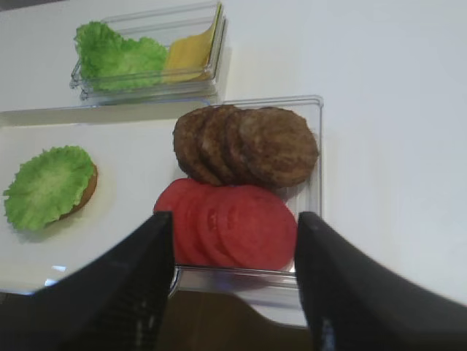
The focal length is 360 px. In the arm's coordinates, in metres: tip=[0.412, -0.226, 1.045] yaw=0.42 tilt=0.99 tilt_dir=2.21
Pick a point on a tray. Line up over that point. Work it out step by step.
Tray: at (139, 176)
Where the gripper would land: (314, 332)
Error right in the image: about -0.189 m
Error up in the image: about 0.181 m
Image right, in the arm's axes = (cos(yaw), sin(yaw)) = (cos(0.42), sin(0.42)) = (0.913, 0.408)
Image up, in the arm's axes = (-sin(yaw), cos(yaw)) = (-0.408, 0.913)
Move = error right * image right + error up * image up = -0.189 * (0.913, 0.408) + 0.181 * (-0.408, 0.913) = (-0.246, 0.088) m
Target = tip + move = (0.412, -0.226) + (-0.246, 0.088) = (0.166, -0.138) m
Length of the move = sqrt((-0.246)^2 + 0.088^2) = 0.261 m
Already lined up (within 0.02 m)? 0.261 >= 0.02, so no
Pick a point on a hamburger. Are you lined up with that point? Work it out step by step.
Hamburger: at (50, 186)
Where the gripper would land: (314, 332)
Error right in the image: about -0.293 m
Error up in the image: about 0.169 m
Image right, in the arm's axes = (cos(yaw), sin(yaw)) = (cos(0.42), sin(0.42)) = (0.913, 0.408)
Image up, in the arm's axes = (-sin(yaw), cos(yaw)) = (-0.408, 0.913)
Move = error right * image right + error up * image up = -0.293 * (0.913, 0.408) + 0.169 * (-0.408, 0.913) = (-0.336, 0.035) m
Target = tip + move = (0.412, -0.226) + (-0.336, 0.035) = (0.076, -0.191) m
Length of the move = sqrt((-0.336)^2 + 0.035^2) = 0.338 m
Lined up (within 0.02 m)? 0.338 >= 0.02, so no
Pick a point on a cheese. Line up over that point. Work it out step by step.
Cheese: at (191, 50)
Where the gripper would land: (314, 332)
Error right in the image: about -0.121 m
Error up in the image: about 0.356 m
Image right, in the arm's axes = (cos(yaw), sin(yaw)) = (cos(0.42), sin(0.42)) = (0.913, 0.408)
Image up, in the arm's axes = (-sin(yaw), cos(yaw)) = (-0.408, 0.913)
Move = error right * image right + error up * image up = -0.121 * (0.913, 0.408) + 0.356 * (-0.408, 0.913) = (-0.256, 0.276) m
Target = tip + move = (0.412, -0.226) + (-0.256, 0.276) = (0.156, 0.050) m
Length of the move = sqrt((-0.256)^2 + 0.276^2) = 0.376 m
Already lined up (within 0.02 m)? 0.376 >= 0.02, so no
